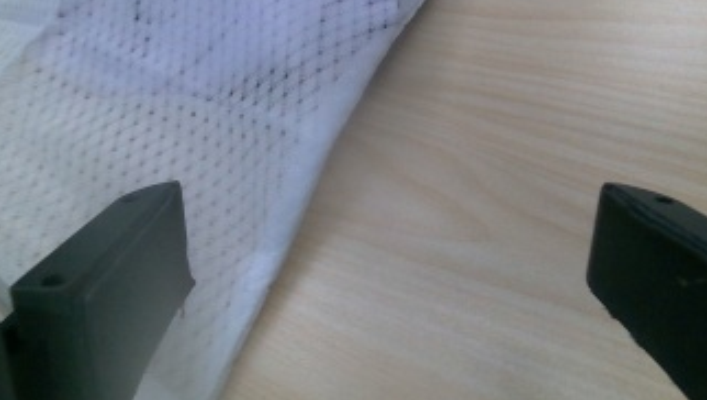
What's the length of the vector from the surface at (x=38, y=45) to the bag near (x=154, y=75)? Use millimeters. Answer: 83 millimeters
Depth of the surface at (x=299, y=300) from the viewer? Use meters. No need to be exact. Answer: 0.17 meters
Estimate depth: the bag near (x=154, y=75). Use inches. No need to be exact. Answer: 8 inches
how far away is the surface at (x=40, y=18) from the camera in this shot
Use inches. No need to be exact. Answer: 9 inches
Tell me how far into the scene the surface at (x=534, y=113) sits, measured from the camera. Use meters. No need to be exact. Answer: 0.19 meters
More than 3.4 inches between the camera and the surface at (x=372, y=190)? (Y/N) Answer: Y
